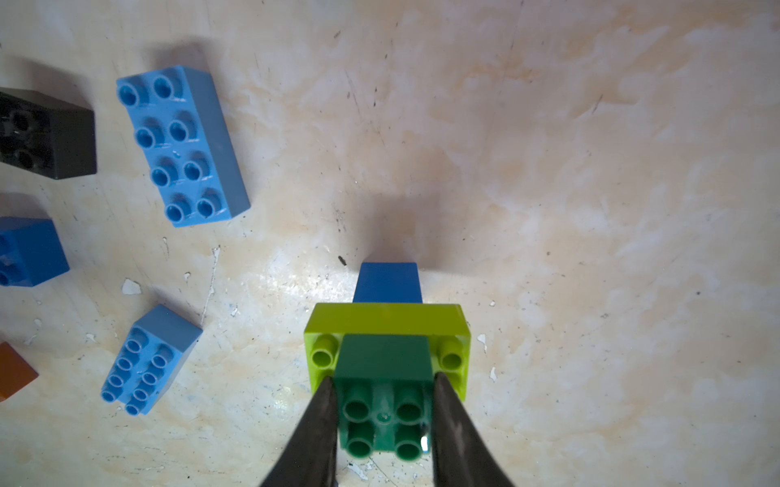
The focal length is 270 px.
To aim the arm at the oblong lime green brick located at (386, 321), jog it 1 mm to the right and 19 mm up.
Relative to the camera, the dark green square brick located at (384, 358) sits at a depth of 85 mm.
Along the tool axis, the oblong lime green brick located at (386, 321) sits beyond the tool tip by 12 mm.
For a straight-on approach to the dark green square brick located at (384, 358), shift the end effector 0 mm to the right and 18 mm up.
